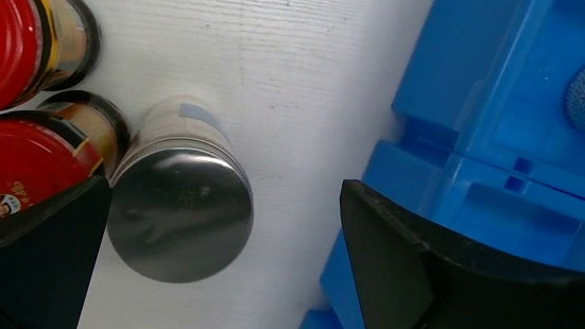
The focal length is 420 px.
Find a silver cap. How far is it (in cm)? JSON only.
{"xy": [179, 219], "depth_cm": 15.8}
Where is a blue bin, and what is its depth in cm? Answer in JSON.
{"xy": [498, 56], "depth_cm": 20.6}
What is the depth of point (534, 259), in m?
0.363
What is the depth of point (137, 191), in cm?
15.4
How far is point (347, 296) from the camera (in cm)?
29.0
